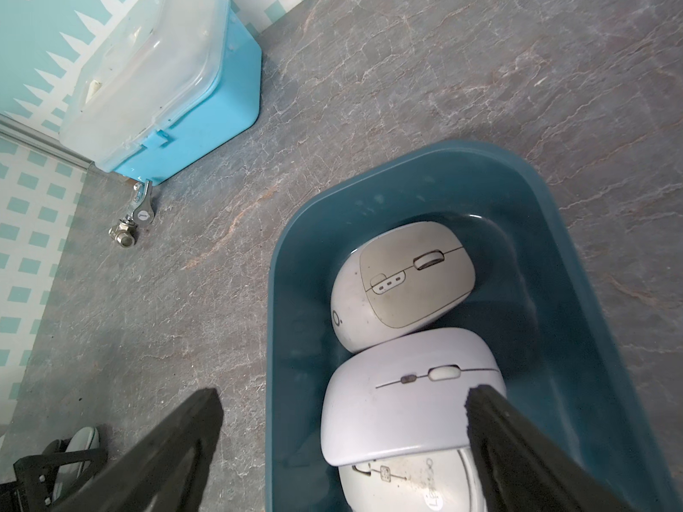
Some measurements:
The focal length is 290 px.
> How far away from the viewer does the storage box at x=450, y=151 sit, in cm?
15.2 cm.
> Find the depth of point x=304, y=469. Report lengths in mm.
173 mm.
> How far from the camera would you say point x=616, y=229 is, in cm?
15.9 cm.
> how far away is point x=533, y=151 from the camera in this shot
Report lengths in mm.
192 mm.
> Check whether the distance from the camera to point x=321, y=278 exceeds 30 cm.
No.
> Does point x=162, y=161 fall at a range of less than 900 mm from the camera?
Yes.
